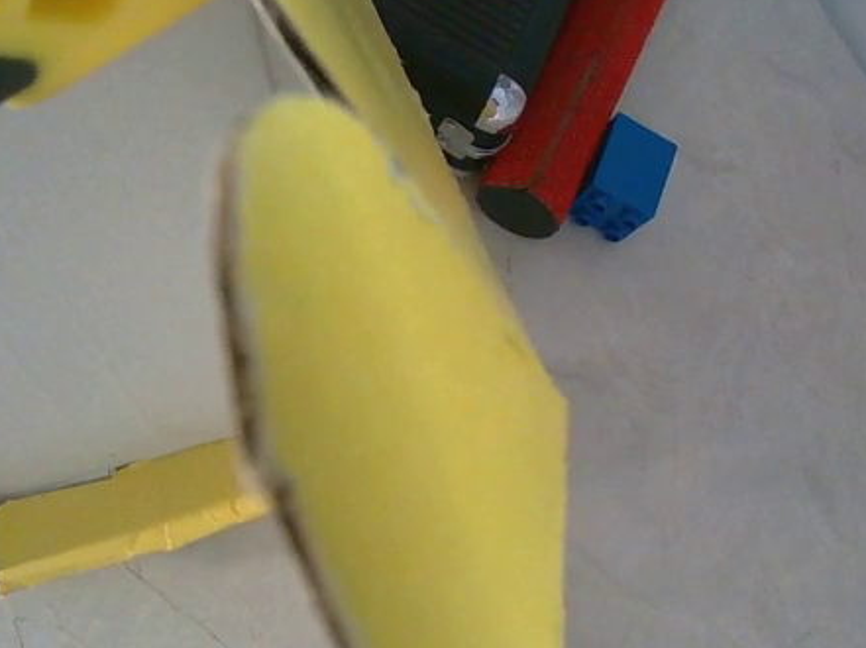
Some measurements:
**Question:** What's the grasp width for the blue block at [617, 201]? Measure in centimeters. Round it.
**Answer:** approximately 3 centimetres

**Question:** How long would the blue block at [617, 201] be if I held it up to a ruler? Measure in centimeters. Round it.
**Answer:** approximately 5 centimetres

**Question:** What's the distance to the blue block at [617, 201] from the camera position? Measure in centimeters. Round it.
**Answer:** approximately 33 centimetres

